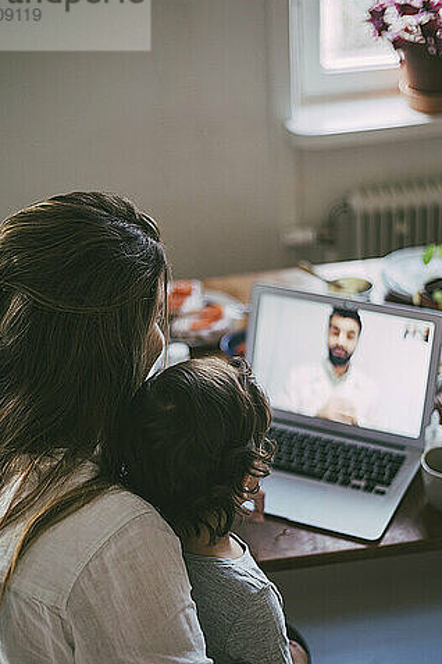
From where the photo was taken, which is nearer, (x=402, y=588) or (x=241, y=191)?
(x=402, y=588)

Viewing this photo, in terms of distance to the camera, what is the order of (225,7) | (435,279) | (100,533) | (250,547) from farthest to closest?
1. (225,7)
2. (435,279)
3. (250,547)
4. (100,533)

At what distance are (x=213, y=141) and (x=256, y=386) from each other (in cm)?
161

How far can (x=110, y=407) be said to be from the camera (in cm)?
118

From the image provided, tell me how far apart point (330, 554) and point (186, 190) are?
1539mm

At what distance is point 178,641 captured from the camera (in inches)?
42.5

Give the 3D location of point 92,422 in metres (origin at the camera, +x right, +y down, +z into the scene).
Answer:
(-0.15, 0.10, 1.17)

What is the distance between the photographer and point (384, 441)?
1.72m

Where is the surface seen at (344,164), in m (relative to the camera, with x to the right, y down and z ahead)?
(0.34, -0.46, 2.85)

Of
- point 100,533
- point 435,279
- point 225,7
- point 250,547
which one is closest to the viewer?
point 100,533

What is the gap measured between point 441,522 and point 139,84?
1.57 meters

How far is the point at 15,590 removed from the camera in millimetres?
1064

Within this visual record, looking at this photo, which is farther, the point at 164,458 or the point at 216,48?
the point at 216,48

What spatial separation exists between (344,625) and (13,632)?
1340 mm

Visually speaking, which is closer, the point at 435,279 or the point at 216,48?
the point at 435,279

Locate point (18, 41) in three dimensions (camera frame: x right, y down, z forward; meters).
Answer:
(-0.51, -0.74, 2.61)

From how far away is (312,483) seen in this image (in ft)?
5.42

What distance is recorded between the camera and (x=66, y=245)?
1150 millimetres

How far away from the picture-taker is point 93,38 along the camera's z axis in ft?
8.56

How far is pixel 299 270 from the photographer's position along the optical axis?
2334 mm

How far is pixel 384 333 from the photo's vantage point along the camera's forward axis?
67.5 inches

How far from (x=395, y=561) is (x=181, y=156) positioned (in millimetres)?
1211

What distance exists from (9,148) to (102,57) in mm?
346
